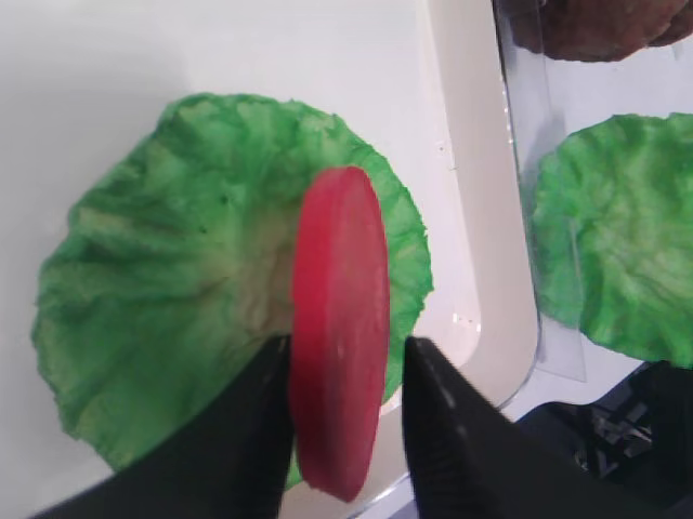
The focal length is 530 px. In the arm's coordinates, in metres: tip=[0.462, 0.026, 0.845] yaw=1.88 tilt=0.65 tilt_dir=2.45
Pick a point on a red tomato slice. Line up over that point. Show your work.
Red tomato slice: at (336, 243)
Where the gripper would land: (270, 325)
Gap right in the picture ≈ -0.012 m, after correcting for the viewing angle (in raw pixels, the point is right of the landing spot)
Gap up in the picture ≈ 0.027 m
Picture right, in the arm's axes = (cos(yaw), sin(yaw)) = (cos(1.88), sin(1.88)) = (-0.304, 0.953)
Picture up, in the arm's axes = (-sin(yaw), cos(yaw)) = (-0.953, -0.304)
Move = gap right * picture right + gap up * picture up = -0.012 * (-0.304, 0.953) + 0.027 * (-0.953, -0.304) = (-0.022, -0.020) m
Target = tip + move = (0.462, 0.026) + (-0.022, -0.020) = (0.440, 0.006) m
Length of the move = sqrt((-0.022)^2 + (-0.020)^2) = 0.030 m
Lined up already (within 0.02 m)? 0.030 >= 0.02, so no
